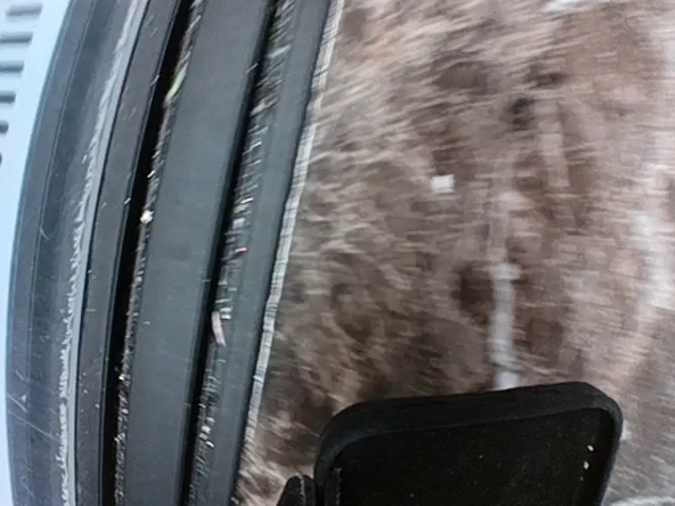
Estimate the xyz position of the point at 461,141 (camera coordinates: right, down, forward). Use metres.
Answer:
(0.036, -0.033, 0.128)

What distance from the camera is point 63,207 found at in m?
0.124

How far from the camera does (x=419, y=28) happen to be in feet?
0.411

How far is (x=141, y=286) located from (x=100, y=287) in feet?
0.047

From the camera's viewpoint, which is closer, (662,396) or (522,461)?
(522,461)

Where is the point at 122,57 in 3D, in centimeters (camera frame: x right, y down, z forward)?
(-6.6, -6.1, 12.2)

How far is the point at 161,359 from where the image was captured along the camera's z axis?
13.0 centimetres

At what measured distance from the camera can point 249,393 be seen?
5.14 inches

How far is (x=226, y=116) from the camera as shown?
126 mm

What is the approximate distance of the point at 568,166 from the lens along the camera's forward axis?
12.8 cm

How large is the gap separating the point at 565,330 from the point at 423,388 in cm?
4.9

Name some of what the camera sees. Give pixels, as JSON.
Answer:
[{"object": "raised lip", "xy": [477, 409]}]

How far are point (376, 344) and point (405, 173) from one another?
0.164ft

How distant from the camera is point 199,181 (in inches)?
5.00

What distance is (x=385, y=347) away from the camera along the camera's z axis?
0.130 m

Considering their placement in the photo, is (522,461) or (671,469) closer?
(522,461)

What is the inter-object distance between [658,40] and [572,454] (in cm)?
14.6
